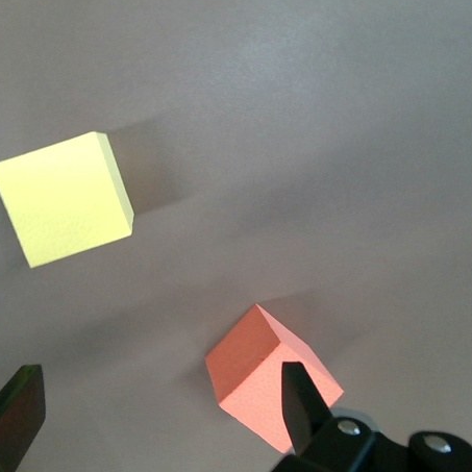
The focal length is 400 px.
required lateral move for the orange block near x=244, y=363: right
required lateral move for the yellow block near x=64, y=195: left
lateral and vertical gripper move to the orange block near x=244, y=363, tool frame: right 5 cm; down 5 cm
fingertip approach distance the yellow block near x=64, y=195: 7 cm
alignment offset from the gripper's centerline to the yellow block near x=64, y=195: left 6 cm; up 7 cm
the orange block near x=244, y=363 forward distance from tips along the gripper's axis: 10 cm
